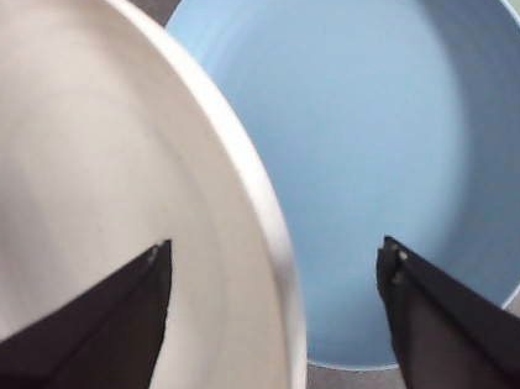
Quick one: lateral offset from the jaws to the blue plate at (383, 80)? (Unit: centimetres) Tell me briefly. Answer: Just about 5.0 centimeters to the right.
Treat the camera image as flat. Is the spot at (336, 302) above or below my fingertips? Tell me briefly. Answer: The spot at (336, 302) appears below the fingertips in the camera image.
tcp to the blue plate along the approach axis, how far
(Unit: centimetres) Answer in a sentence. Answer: The blue plate is 13.9 centimeters ahead.
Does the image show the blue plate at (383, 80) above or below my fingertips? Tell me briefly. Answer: In the image, the blue plate at (383, 80) is above the fingertips.
